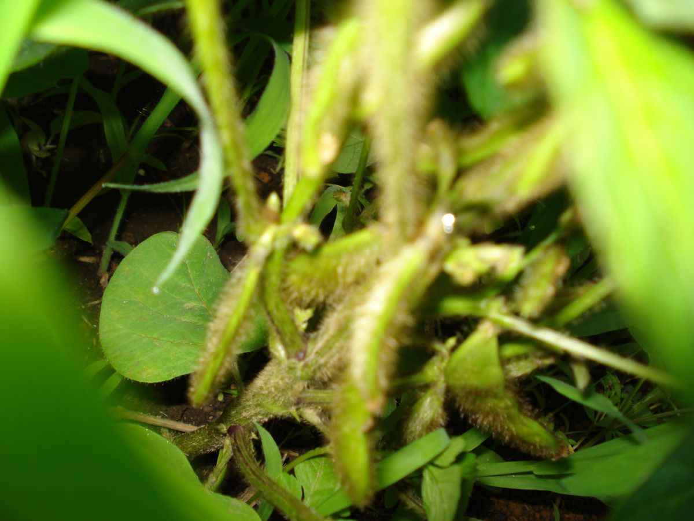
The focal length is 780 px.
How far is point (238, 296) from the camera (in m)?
0.172
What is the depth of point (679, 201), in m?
0.125
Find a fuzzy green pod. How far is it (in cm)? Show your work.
Pixel: (326, 116)
Edge pixels: (294, 220), (354, 17)
Span in pixels = sqrt((354 - 294)**2 + (220 - 17)**2) = 212 px
Real span ~ 4.2 cm
Depth = focal length * real span / span in pixels = 780 * 4.2 / 212 = 15.5 cm
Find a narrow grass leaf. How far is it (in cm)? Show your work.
Pixel: (592, 466)
Edge pixels: (477, 480), (687, 433)
Span in pixels = sqrt((687 - 477)**2 + (480 - 433)**2) = 215 px
Real span ~ 6.4 cm
Depth = focal length * real span / span in pixels = 780 * 6.4 / 215 = 23.2 cm
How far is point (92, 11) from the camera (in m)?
0.149
